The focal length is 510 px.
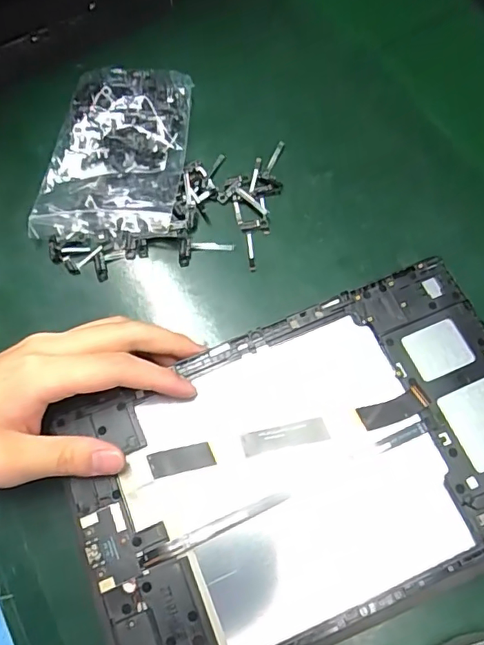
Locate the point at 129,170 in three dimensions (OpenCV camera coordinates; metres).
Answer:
(-0.079, -0.106, 0.359)

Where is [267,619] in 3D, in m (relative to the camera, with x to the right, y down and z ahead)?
(0.012, 0.140, 0.242)

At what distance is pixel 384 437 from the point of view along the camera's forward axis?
27.0cm

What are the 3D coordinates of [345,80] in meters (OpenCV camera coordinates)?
(0.079, -0.184, 0.390)

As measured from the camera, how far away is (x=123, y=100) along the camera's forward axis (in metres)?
0.365

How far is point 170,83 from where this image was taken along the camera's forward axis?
380mm

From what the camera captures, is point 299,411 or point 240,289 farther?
point 240,289

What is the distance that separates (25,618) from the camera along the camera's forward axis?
0.885 ft

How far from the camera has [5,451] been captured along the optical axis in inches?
9.85

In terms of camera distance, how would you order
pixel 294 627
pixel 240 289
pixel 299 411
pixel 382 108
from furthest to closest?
1. pixel 382 108
2. pixel 240 289
3. pixel 299 411
4. pixel 294 627

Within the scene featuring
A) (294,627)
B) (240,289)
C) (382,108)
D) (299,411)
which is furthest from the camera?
(382,108)

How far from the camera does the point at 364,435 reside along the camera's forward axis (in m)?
0.271

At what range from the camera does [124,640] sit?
239 millimetres

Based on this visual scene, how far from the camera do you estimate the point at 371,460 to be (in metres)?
0.267

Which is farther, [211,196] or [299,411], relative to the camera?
[211,196]

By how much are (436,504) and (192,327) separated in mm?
174

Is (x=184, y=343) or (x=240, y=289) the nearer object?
(x=184, y=343)

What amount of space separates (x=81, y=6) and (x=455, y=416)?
1.274 ft

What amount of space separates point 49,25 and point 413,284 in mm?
327

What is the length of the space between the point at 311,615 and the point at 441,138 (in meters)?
0.331

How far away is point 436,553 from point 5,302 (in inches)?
11.46

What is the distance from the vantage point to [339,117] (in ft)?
1.230

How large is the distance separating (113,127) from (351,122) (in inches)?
6.78
